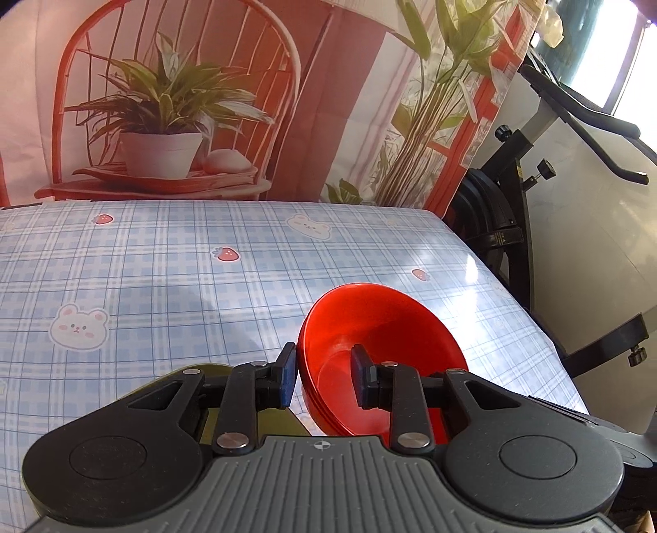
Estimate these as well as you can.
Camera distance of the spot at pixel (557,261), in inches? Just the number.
32.5

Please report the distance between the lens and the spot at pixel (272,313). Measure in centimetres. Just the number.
31.2

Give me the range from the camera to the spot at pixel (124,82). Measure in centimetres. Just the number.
31.6

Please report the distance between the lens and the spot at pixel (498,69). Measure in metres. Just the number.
0.504

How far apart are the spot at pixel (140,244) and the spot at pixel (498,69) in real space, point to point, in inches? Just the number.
31.3

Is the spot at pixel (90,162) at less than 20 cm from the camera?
no

